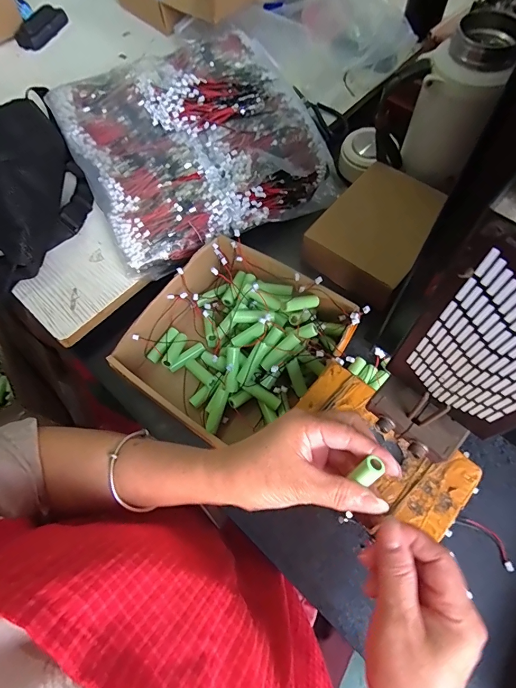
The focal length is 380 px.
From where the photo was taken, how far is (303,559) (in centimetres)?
38.0

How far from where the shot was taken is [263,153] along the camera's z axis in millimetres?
512

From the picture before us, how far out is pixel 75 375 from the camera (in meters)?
0.69

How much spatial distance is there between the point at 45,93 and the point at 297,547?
2.402 feet

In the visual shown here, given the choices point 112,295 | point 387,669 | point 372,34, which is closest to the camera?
point 387,669

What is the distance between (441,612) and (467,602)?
0.02m

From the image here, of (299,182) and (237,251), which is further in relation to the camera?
(299,182)

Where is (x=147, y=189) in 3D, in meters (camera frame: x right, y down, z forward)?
(-0.138, -0.192, 0.478)

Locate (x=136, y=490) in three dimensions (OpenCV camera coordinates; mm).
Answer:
(-93, 112, 295)

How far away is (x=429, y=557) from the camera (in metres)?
0.24

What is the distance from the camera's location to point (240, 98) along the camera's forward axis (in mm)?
522

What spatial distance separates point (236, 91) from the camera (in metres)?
0.53

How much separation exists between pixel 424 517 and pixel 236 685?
17.2cm

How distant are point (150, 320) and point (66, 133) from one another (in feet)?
1.05

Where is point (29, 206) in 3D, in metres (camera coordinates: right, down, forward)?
(-0.260, -0.157, 0.437)

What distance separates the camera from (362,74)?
61.6 cm

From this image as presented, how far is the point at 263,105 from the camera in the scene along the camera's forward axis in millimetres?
527

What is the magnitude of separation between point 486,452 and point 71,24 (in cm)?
100.2

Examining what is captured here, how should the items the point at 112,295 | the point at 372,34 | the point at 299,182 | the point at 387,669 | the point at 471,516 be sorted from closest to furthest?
the point at 387,669 → the point at 471,516 → the point at 112,295 → the point at 299,182 → the point at 372,34

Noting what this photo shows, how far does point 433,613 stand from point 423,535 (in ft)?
0.14

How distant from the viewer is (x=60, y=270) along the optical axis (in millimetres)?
492

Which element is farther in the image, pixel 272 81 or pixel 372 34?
pixel 372 34

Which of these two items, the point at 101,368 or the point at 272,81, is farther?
the point at 272,81
